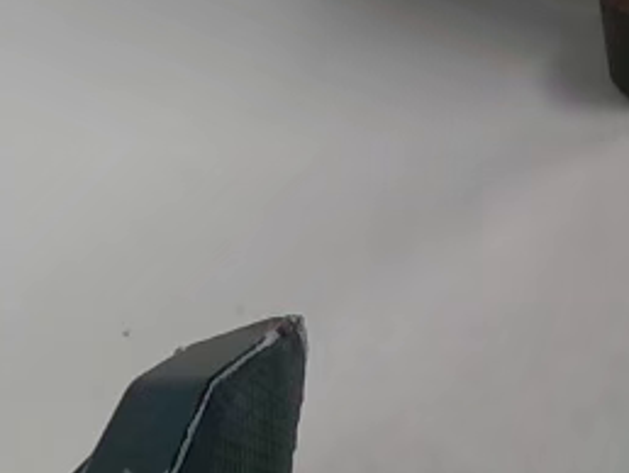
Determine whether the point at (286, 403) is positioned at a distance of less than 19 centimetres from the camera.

yes

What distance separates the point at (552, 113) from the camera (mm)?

The camera is 173 millimetres from the point at (552, 113).

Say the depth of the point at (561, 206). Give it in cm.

Roughly 15.6 centimetres from the viewpoint.

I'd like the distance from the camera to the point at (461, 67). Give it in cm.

That's 19.1 centimetres.

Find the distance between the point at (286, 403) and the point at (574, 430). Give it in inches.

The distance is about 1.7 inches.

